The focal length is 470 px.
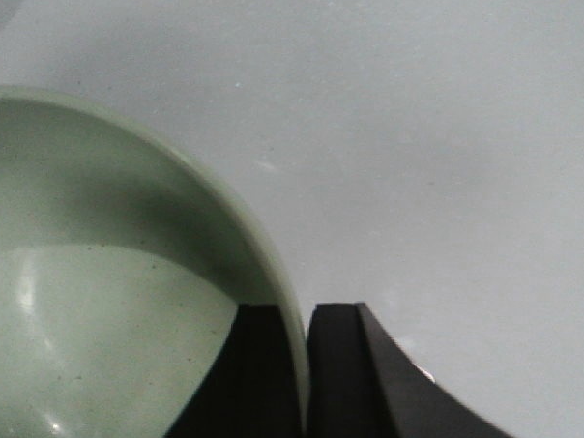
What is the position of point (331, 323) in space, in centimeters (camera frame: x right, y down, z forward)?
(0.9, 2.3, 10.6)

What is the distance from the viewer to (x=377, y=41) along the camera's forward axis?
0.198 meters

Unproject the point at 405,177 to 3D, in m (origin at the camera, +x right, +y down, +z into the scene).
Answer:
(0.048, -0.017, 0.199)

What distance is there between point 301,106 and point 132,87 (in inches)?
2.88

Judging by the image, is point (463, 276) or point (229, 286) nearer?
point (229, 286)

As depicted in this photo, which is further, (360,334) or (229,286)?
(229,286)

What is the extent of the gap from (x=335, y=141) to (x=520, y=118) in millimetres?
75

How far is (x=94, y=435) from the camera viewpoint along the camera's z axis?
0.152m

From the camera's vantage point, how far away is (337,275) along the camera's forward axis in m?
0.204

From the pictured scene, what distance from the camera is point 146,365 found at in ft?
0.509

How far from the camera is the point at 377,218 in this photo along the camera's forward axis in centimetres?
20.1

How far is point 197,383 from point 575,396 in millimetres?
155

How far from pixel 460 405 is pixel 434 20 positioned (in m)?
0.165

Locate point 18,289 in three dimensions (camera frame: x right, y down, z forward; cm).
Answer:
(-8.8, 2.3, 15.5)

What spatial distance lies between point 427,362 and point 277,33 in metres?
0.153

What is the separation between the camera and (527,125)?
194 millimetres

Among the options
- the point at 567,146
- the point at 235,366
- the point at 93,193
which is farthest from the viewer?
the point at 567,146

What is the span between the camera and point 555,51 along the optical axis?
0.628 feet

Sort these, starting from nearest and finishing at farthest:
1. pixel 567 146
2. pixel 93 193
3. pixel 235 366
pixel 235 366 → pixel 93 193 → pixel 567 146

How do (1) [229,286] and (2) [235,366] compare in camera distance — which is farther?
(1) [229,286]

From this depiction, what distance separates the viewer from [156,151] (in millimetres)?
198

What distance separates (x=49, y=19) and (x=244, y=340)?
184mm

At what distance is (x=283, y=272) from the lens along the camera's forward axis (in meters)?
0.203
